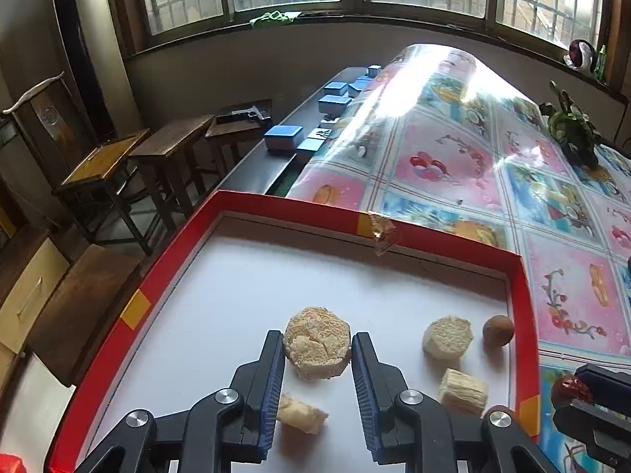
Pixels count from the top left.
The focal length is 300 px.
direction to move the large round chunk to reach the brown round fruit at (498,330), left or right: right
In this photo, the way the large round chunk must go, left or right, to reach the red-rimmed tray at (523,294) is right.
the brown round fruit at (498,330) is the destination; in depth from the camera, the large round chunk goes farther
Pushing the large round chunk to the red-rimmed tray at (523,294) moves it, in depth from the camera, farther
